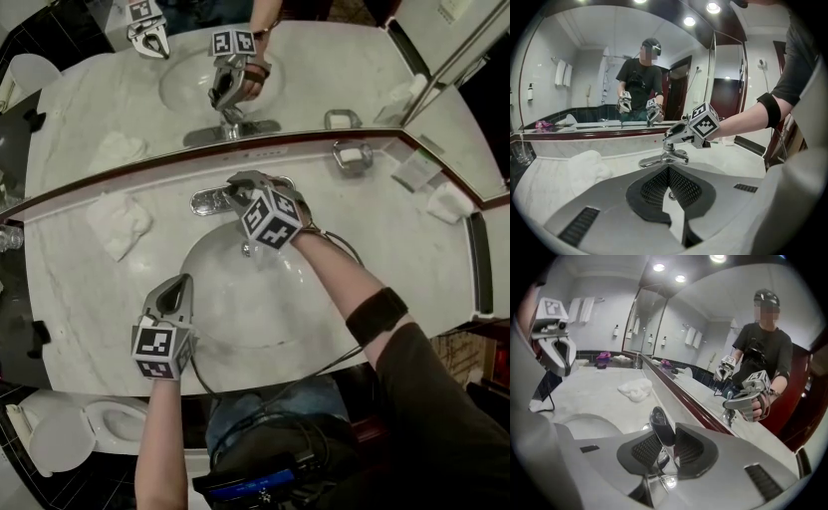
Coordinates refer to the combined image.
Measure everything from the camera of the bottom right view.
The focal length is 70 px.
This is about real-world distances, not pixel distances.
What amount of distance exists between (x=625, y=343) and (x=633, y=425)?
120.8 centimetres

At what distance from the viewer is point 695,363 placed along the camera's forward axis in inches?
70.92

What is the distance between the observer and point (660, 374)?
0.361 metres

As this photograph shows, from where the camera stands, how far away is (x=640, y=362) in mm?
759

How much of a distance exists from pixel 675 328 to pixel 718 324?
3.333 ft

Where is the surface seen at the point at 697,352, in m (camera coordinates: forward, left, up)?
(1.642, -0.676, 0.758)

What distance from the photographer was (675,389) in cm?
25.1

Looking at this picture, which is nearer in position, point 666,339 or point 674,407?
point 674,407

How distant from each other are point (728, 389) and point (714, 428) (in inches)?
28.03

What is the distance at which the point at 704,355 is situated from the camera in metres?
1.585

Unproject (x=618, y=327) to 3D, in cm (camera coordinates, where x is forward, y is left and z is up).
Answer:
(77.5, 72.7, 80.6)

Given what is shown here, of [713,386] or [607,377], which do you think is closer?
[607,377]

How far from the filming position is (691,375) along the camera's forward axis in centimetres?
158.4

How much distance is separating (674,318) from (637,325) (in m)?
0.672

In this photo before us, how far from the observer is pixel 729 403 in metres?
0.185

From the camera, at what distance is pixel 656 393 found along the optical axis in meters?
0.391

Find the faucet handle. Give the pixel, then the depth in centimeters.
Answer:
[660,428], 9.0 centimeters

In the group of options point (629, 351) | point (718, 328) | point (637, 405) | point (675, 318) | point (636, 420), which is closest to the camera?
point (636, 420)
